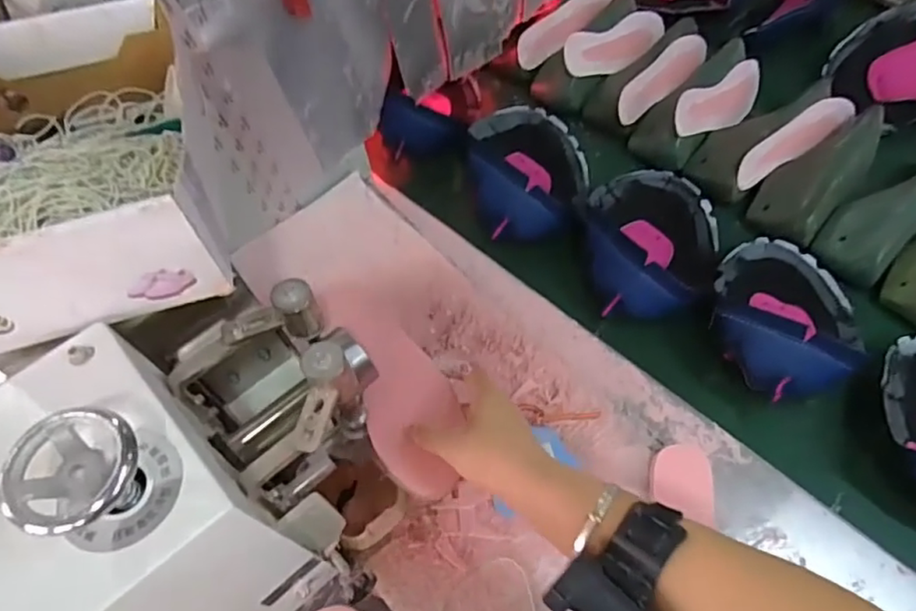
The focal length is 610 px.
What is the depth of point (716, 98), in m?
0.830
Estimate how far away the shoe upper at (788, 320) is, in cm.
68.0
